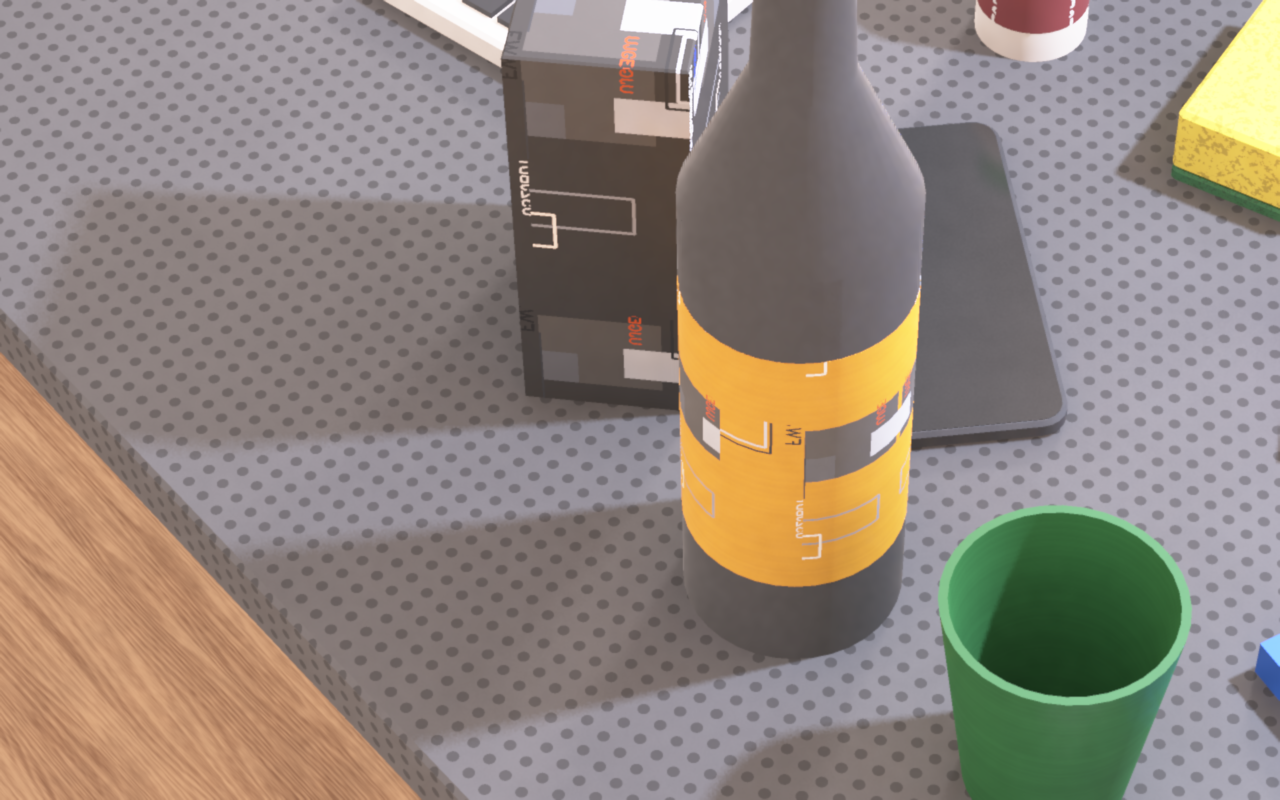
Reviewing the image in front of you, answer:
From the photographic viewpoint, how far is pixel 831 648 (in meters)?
1.111

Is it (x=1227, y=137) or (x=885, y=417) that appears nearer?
(x=885, y=417)

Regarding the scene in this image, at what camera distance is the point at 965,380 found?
46.55 inches

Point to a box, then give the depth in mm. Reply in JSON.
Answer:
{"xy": [604, 185], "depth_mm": 1104}

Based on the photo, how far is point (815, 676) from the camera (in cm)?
110.7

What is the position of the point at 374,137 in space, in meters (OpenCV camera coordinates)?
(-0.104, -0.103, 1.284)

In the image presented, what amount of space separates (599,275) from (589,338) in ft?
0.110

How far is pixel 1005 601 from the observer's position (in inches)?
41.65

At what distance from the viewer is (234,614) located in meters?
2.324

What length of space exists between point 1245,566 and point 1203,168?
183mm

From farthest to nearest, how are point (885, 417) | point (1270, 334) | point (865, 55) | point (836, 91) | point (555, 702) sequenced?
1. point (865, 55)
2. point (1270, 334)
3. point (555, 702)
4. point (885, 417)
5. point (836, 91)

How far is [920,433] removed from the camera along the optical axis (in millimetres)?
1167

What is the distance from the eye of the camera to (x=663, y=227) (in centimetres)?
111.5

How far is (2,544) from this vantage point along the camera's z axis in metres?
2.371

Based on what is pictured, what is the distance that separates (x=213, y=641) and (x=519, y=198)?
4.083 ft

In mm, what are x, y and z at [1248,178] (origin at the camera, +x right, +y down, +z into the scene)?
(229, -83, 1235)

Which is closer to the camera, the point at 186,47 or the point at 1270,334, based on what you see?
the point at 1270,334

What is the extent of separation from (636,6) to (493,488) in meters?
0.189
